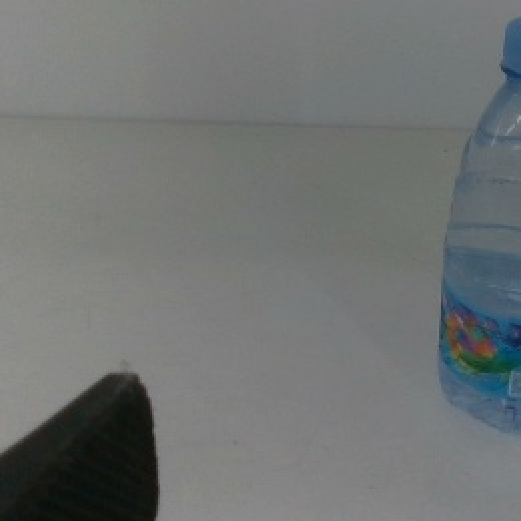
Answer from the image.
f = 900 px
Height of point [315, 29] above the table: 0.071 m.
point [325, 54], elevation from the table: 0.054 m.
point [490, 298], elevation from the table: 0.071 m.
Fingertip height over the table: 0.182 m.
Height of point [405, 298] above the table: 0.000 m.
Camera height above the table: 0.266 m.
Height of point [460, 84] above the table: 0.036 m.
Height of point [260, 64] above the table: 0.044 m.
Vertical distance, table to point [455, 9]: 0.091 m.
